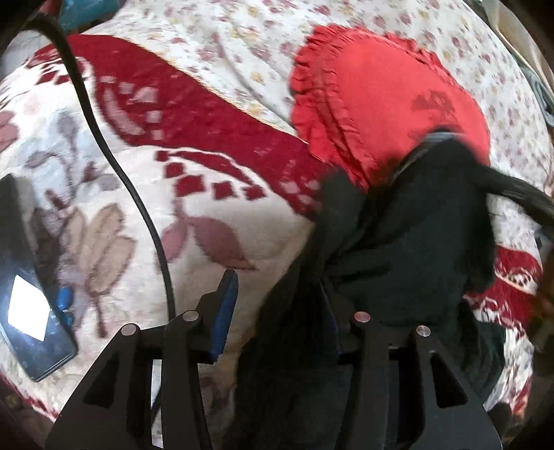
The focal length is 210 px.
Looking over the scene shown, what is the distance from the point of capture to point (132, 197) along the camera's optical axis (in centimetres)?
15.6

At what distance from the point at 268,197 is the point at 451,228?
6.03 inches

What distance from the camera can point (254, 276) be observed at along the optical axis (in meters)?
0.149

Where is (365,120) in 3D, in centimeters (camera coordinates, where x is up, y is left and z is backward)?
(12.5, -10.7, -21.3)

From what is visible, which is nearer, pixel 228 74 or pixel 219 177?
pixel 219 177

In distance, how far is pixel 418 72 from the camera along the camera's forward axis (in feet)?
0.638

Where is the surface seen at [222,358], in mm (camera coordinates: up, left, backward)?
(-84, 33, -115)

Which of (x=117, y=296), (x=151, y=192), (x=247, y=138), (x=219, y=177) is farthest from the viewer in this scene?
(x=247, y=138)

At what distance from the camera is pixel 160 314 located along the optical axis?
11.8 cm

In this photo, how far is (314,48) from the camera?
0.242 m

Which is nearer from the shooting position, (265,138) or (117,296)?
(117,296)

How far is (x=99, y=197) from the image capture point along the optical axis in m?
0.146

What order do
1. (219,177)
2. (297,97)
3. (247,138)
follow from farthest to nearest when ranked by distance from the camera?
1. (297,97)
2. (247,138)
3. (219,177)

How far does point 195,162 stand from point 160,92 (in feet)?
0.359

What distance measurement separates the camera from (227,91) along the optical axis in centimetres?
27.6

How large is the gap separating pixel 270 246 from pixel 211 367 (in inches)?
3.92

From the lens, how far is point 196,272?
14.1 cm

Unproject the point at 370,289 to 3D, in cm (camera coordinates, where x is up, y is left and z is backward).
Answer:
(-3.8, -5.9, -11.7)

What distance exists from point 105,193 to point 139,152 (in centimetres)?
6.0

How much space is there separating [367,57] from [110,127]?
1.067 feet

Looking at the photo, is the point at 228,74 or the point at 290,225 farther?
the point at 228,74

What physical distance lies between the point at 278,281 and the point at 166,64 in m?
0.301

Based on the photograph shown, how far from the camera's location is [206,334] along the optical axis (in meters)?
0.069
